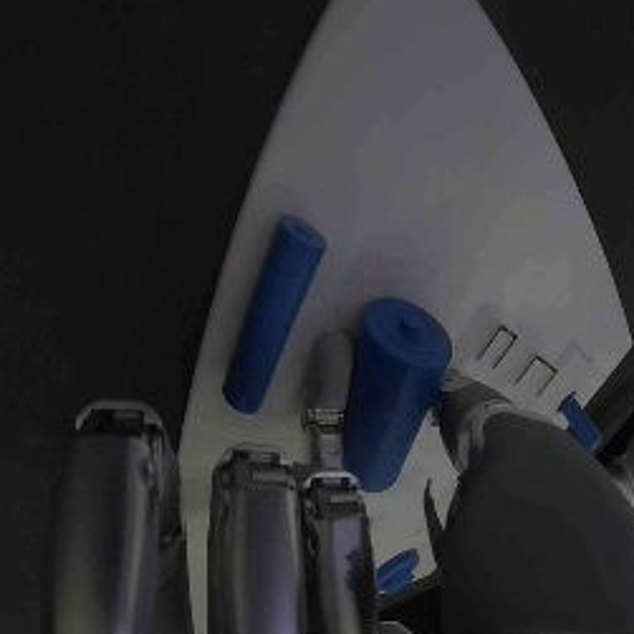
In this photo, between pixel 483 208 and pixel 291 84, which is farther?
pixel 483 208

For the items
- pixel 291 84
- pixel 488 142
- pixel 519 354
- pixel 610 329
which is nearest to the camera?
pixel 291 84

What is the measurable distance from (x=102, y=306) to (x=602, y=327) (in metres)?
0.30

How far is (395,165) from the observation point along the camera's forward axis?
98 millimetres

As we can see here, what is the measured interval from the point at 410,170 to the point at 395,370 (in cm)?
4.9

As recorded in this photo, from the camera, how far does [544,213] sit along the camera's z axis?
12.6 centimetres

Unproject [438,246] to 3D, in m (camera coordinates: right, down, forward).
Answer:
(0.042, -0.021, 0.117)

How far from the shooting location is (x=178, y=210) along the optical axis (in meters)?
0.09

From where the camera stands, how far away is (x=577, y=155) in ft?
0.38

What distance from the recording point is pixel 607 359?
244mm

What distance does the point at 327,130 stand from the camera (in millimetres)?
87

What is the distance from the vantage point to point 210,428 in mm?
121

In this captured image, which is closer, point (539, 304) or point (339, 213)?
point (339, 213)

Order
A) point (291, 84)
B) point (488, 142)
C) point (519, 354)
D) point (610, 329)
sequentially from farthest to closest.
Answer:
point (610, 329), point (519, 354), point (488, 142), point (291, 84)

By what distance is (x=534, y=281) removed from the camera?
146mm

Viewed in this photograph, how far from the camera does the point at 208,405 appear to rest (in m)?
0.12

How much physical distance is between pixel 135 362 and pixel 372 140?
8.7 centimetres

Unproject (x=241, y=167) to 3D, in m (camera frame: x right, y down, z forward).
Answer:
(-0.020, -0.031, 0.088)

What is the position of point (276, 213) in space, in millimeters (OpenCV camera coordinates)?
(-11, -23, 94)

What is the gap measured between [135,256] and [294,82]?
53 millimetres

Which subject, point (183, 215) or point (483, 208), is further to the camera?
point (483, 208)

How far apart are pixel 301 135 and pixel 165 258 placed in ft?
0.14

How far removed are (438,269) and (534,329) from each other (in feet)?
0.29
